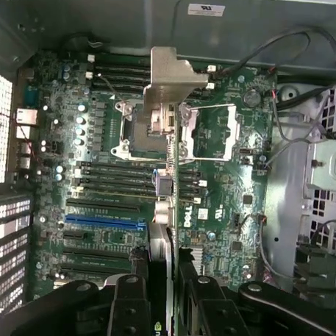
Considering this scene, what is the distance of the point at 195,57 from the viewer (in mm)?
353

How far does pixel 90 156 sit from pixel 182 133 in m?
0.116

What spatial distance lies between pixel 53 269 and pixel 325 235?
327mm

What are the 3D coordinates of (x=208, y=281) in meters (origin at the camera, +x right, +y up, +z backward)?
(0.015, -0.043, -0.111)

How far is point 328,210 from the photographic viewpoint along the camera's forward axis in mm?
343

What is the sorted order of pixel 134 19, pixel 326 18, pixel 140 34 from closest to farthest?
1. pixel 326 18
2. pixel 134 19
3. pixel 140 34

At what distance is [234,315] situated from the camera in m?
0.083

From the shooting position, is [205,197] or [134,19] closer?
[134,19]

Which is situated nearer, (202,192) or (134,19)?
(134,19)

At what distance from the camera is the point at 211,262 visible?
0.358 metres

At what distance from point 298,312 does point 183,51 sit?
0.310 m

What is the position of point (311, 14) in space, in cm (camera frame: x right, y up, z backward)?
(11.5, 12.4, -24.4)

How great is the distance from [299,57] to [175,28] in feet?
0.476

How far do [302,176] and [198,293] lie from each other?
324mm

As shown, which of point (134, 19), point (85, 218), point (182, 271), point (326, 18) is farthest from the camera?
point (85, 218)

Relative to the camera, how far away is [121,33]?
30.9 centimetres

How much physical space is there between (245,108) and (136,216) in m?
0.188

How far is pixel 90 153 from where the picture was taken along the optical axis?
13.82 inches

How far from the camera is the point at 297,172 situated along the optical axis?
1.245 ft

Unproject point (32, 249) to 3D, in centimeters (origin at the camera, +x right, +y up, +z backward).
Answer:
(-17.0, -10.2, -34.7)

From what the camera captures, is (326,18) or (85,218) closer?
(326,18)

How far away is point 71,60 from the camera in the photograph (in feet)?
1.153

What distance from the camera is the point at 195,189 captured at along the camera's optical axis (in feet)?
1.157
